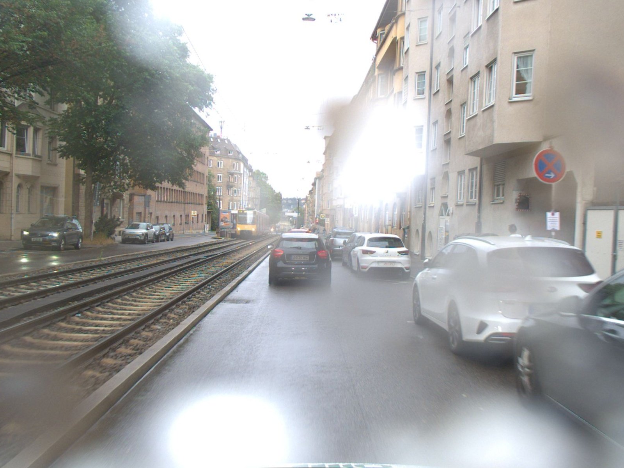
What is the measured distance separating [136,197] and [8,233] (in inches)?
1142

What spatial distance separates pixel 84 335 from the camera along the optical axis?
31.0 ft

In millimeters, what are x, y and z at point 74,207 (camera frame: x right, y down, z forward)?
(-17786, -1911, 47062)

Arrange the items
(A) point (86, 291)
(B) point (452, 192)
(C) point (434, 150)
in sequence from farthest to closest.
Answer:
1. (C) point (434, 150)
2. (B) point (452, 192)
3. (A) point (86, 291)

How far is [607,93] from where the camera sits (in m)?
17.4

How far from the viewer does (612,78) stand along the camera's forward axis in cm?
1739

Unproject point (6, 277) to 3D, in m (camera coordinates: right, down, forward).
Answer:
(-8.00, 1.09, 16.47)

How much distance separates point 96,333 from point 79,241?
25.6 meters

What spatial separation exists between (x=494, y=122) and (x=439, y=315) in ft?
36.1

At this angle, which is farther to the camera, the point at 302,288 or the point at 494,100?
the point at 494,100

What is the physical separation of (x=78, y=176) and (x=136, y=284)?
113ft

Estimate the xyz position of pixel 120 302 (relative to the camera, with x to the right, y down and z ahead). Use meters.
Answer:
(-4.04, 1.38, 13.27)

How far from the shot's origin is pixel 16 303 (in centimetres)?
1200

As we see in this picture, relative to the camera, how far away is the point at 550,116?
17403 millimetres

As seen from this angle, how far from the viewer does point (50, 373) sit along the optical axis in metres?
7.07

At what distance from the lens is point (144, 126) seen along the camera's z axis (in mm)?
44310

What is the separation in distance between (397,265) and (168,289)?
25.1ft

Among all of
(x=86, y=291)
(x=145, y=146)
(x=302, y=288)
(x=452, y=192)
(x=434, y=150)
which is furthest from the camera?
(x=145, y=146)

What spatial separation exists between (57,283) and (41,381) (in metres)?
10.7

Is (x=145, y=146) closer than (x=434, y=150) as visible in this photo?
No

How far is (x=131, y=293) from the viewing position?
14769mm

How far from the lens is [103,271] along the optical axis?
828 inches

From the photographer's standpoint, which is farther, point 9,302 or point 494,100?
point 494,100
